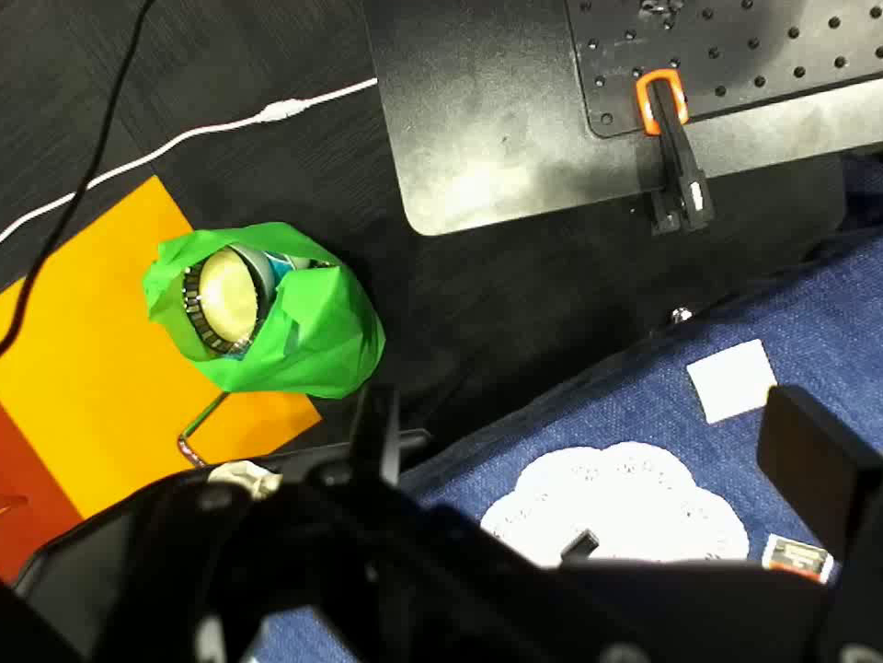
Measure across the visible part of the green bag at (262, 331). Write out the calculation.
True span ≈ 31.2 cm
Edges: (258, 391), (270, 223)
Span in pixels = sqrt((270 - 258)^2 + (391 - 223)^2) = 168 px
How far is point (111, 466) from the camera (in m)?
1.468
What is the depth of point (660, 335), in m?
0.643
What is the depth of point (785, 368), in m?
0.570
